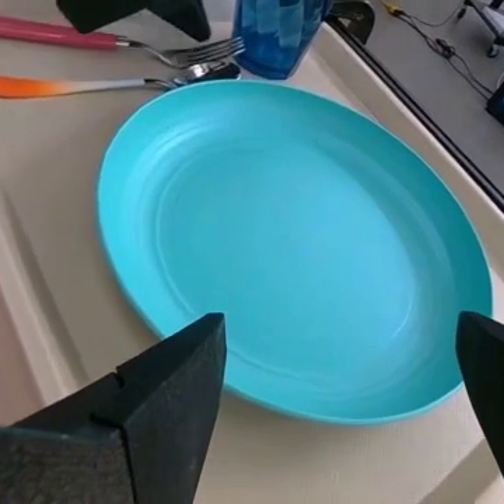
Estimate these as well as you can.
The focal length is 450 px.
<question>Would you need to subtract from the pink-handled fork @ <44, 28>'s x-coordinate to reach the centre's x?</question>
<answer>No</answer>
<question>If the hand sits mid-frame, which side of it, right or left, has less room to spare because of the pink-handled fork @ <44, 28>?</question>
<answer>Left</answer>
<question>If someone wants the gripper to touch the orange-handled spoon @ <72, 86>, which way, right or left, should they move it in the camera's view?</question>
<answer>Left</answer>
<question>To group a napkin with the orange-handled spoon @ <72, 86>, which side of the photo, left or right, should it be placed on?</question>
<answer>Left</answer>
